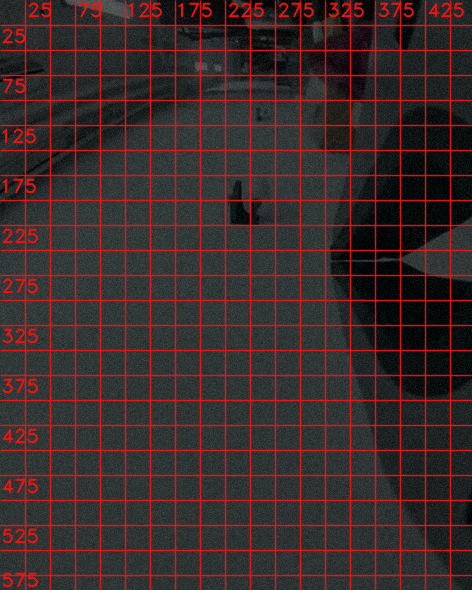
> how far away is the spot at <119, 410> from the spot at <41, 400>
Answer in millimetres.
About 202 mm.
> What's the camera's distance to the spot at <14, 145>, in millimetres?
917 mm.
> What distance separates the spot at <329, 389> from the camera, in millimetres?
It's roughly 457 mm from the lens.
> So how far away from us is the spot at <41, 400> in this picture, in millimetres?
Close to 418 mm.
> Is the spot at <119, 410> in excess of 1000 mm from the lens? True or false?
false
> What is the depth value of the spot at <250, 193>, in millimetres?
Roughly 721 mm.
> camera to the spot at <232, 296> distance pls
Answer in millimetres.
About 607 mm from the camera.
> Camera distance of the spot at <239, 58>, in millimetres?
3463 mm.
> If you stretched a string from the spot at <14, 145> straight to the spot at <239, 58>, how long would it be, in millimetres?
My estimate is 4937 mm.
